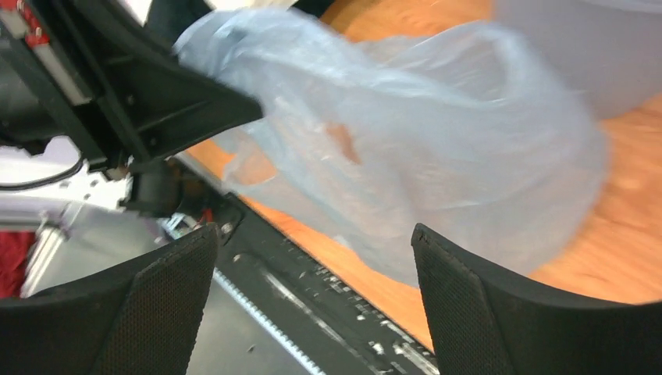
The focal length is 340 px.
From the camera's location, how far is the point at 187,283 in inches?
4.53

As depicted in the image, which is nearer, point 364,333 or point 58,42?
point 58,42

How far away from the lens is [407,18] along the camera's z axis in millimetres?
502

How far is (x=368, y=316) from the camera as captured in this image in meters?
0.458

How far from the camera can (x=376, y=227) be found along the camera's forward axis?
0.266 meters

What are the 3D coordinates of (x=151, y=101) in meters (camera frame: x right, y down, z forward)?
(-0.103, -0.049, 0.194)

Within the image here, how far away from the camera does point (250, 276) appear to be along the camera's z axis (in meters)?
0.531

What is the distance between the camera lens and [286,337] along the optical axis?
0.495m

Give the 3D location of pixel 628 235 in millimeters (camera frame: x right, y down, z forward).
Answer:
(334, 55, 369)

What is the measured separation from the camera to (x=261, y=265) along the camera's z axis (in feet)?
1.728

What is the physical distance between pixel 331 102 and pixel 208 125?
0.082m

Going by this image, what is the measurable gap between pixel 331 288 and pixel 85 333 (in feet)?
1.429

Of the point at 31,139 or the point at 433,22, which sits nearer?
the point at 31,139

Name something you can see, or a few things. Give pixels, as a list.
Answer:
- bag [407,149]

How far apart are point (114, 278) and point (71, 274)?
0.793 m

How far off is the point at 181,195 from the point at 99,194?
10.9cm

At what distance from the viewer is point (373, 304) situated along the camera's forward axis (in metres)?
0.460

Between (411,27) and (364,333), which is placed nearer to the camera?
(364,333)
